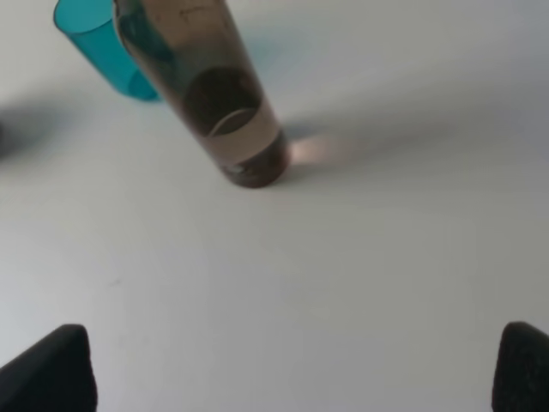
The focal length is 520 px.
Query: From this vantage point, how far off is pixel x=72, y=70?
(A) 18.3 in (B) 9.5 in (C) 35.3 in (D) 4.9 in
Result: A
